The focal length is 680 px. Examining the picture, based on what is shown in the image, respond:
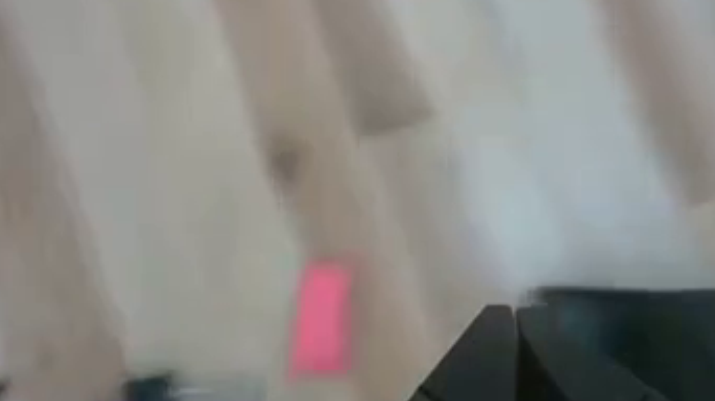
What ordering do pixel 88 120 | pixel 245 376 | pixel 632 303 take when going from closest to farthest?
pixel 632 303 < pixel 245 376 < pixel 88 120

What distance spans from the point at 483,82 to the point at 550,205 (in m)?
0.068

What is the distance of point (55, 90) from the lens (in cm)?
33.5

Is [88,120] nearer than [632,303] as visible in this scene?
No

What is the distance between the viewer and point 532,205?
1.029 feet

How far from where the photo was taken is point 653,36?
32.2cm

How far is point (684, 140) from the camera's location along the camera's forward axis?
0.314 m

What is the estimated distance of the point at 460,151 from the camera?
320mm

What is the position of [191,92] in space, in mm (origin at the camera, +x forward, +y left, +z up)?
(331, 76, 50)

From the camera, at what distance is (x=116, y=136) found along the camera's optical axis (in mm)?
330

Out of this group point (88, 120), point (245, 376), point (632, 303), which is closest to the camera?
point (632, 303)

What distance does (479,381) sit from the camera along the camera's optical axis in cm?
7.5

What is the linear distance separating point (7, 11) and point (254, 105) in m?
0.124

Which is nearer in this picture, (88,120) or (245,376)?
(245,376)

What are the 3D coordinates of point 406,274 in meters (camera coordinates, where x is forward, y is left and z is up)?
(0.313, -0.023, -0.034)

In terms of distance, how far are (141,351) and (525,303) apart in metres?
0.175

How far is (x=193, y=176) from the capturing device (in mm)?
325

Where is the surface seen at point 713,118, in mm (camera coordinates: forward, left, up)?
(315, -176, 41)

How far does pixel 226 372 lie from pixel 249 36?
0.515 ft

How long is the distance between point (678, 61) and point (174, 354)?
277 millimetres

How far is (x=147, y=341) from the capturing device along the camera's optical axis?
31.5cm

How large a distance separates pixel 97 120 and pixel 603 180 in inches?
9.41
